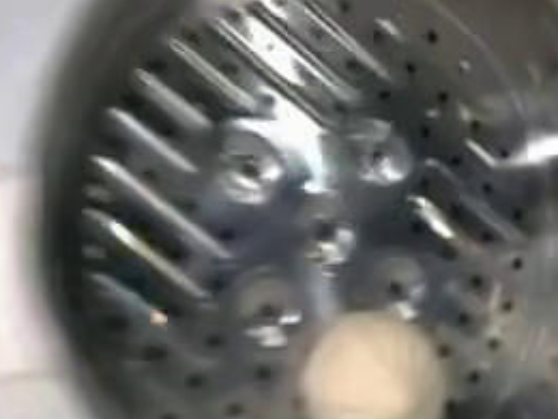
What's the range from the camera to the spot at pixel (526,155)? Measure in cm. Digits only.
41.5
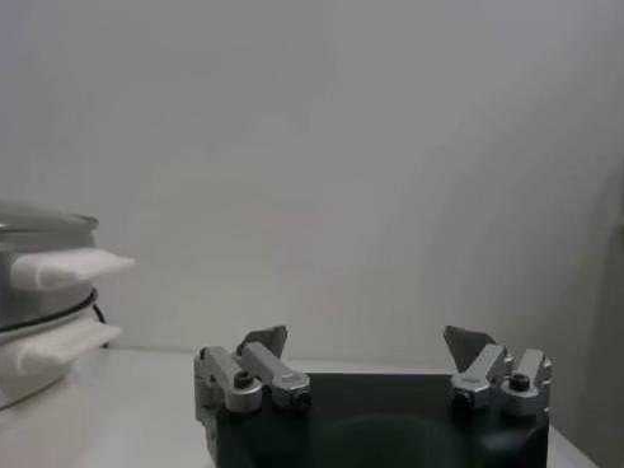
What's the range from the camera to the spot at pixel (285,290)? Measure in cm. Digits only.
68.8
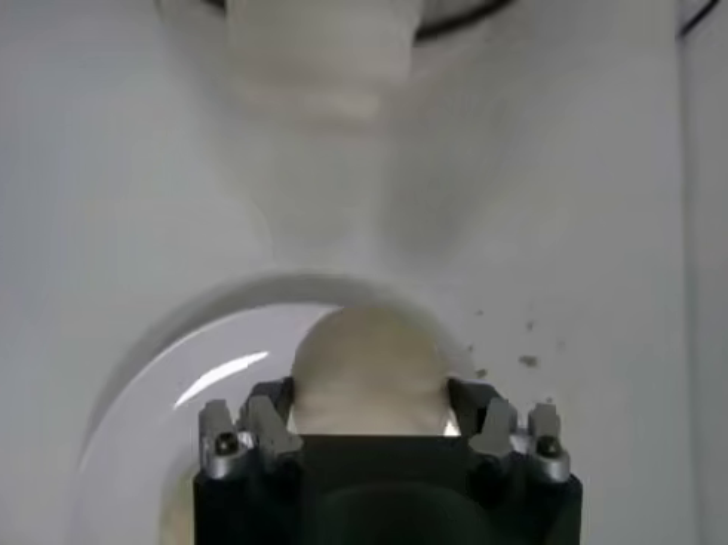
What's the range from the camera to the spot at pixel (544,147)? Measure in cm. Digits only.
43.7
